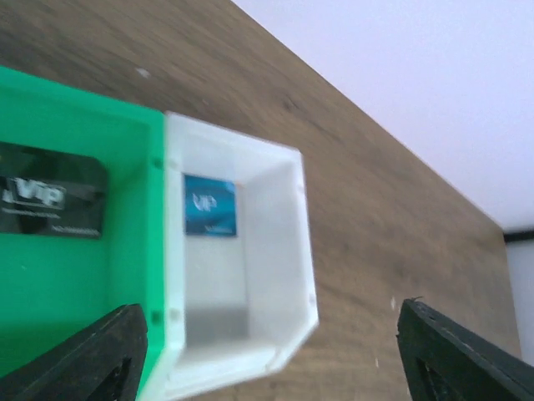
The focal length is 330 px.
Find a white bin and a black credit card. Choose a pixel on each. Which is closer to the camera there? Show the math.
White bin: pixel (249, 311), depth ≈ 30.0 cm
Black credit card: pixel (52, 191), depth ≈ 21.9 cm
Comparison: 21.9 < 30.0
Answer: black credit card
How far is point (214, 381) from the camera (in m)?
0.231
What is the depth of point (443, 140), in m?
0.569
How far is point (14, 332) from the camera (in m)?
0.194
